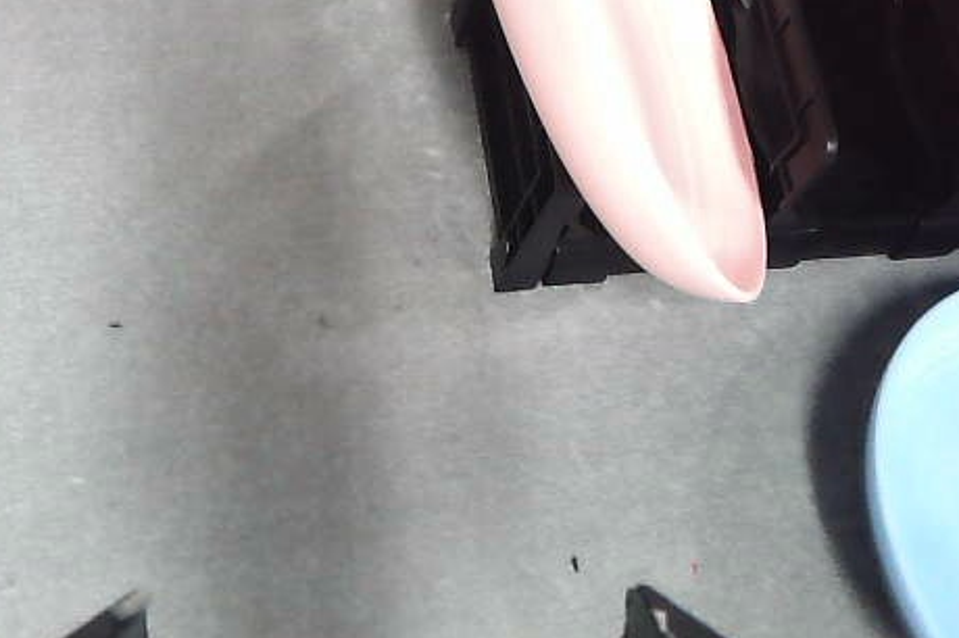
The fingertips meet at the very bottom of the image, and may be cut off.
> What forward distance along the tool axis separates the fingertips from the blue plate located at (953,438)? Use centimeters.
21.7
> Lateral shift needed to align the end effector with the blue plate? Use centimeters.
right: 20.7
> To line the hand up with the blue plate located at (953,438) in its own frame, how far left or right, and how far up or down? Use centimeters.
right: 20.7 and down: 6.7
